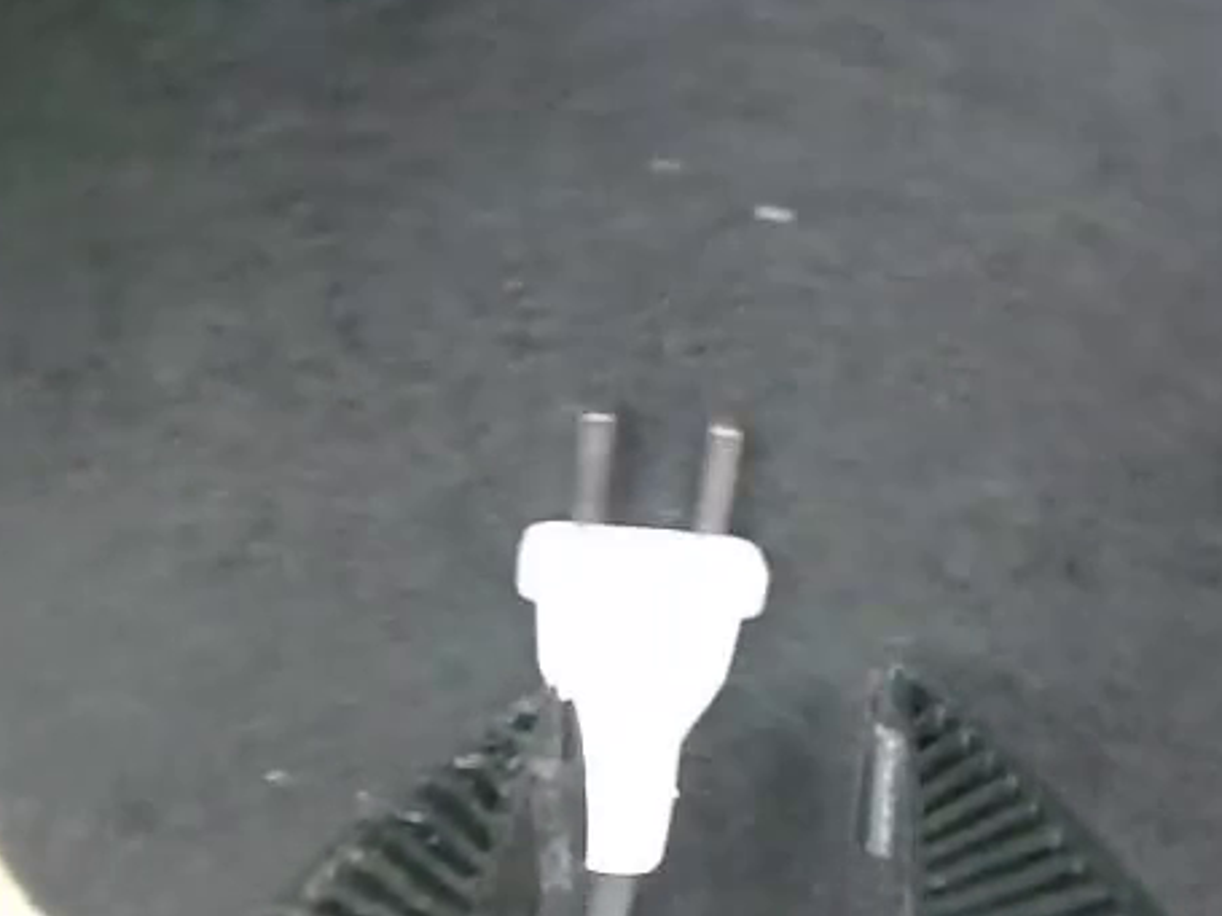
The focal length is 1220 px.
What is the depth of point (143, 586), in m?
0.134
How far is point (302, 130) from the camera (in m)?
0.114
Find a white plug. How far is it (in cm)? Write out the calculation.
Position in the image: (643, 608)
Opposite edges: (538, 644), (734, 644)
Size in the image = 734 - 538 = 196 px
Real size ≈ 2.0 cm
Depth = focal length * real size / size in the image = 1220 * 2.0 / 196 = 12.4 cm
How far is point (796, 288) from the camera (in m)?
0.121
